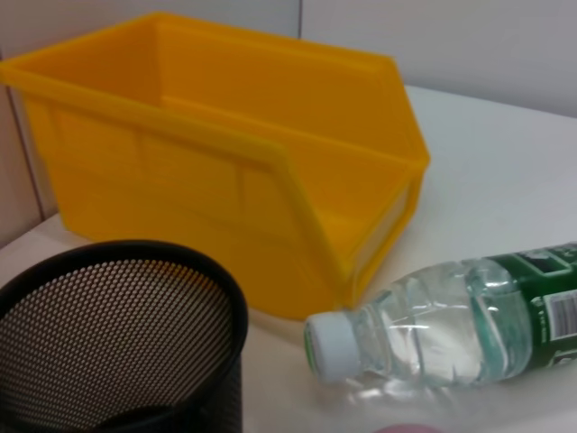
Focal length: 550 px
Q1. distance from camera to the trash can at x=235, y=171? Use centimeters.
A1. Roughly 25.7 centimeters.

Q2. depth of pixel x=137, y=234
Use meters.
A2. Roughly 0.330 meters.

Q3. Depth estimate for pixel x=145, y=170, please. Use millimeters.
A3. Roughly 291 millimeters.

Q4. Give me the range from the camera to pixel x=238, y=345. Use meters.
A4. Roughly 0.164 meters.

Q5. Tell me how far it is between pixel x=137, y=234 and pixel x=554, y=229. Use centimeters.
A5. Roughly 28.7 centimeters.

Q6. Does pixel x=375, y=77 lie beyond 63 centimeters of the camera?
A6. No.

